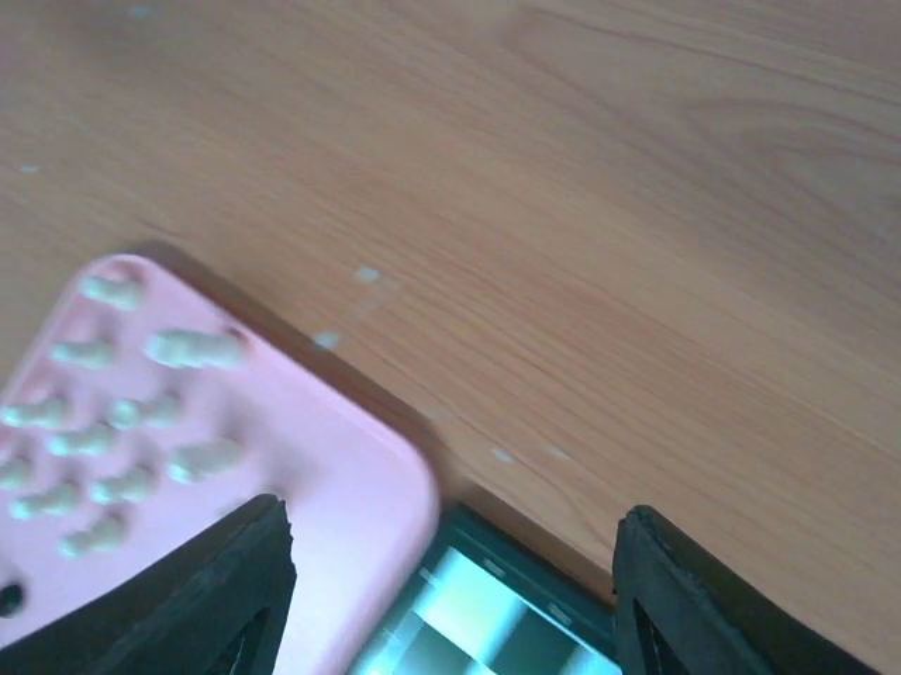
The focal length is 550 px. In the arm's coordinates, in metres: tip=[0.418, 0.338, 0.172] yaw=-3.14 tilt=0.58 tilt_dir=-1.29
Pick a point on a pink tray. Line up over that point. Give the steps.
Pink tray: pixel (355, 484)
Spot straight below the gripper: (521, 449)
Offset right in the picture: about -0.077 m
Offset up in the picture: about -0.018 m
Picture right, in the arm's axes = (cos(yaw), sin(yaw)) = (cos(-3.14), sin(-3.14)) = (-1.000, -0.002)
Picture up, in the arm's axes = (-sin(yaw), cos(yaw)) = (0.002, -1.000)
Move = offset right * picture right + offset up * picture up = -0.077 * (-1.000, -0.002) + (-0.018) * (0.002, -1.000) = (0.077, 0.018) m
New position = tip + move = (0.418, 0.338) + (0.077, 0.018) = (0.495, 0.356) m
Length of the move = sqrt(0.077^2 + 0.018^2) = 0.079 m
Lined up before moving (within 0.02 m)? 0.079 >= 0.02, so no
